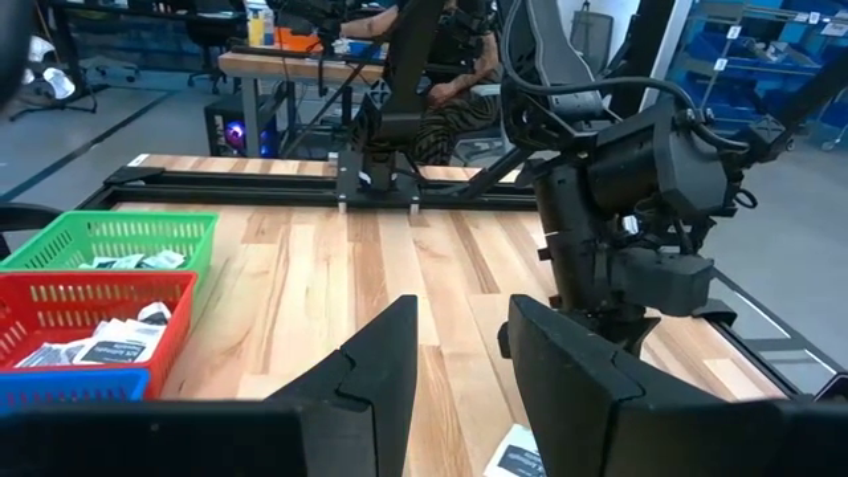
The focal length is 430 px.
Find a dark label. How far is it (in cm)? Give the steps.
Position in the image: (110, 351)
Edges: (88, 351), (142, 351)
Apparent size = 142 - 88 = 54 px
True size ≈ 3.8 cm
Distance from the camera = focal length × true size / apparent size = 430 × 3.8 / 54 = 30.3 cm
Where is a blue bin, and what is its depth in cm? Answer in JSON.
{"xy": [98, 384], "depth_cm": 27.8}
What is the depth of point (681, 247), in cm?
30.0
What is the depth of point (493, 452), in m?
0.322
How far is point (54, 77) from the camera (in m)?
3.340
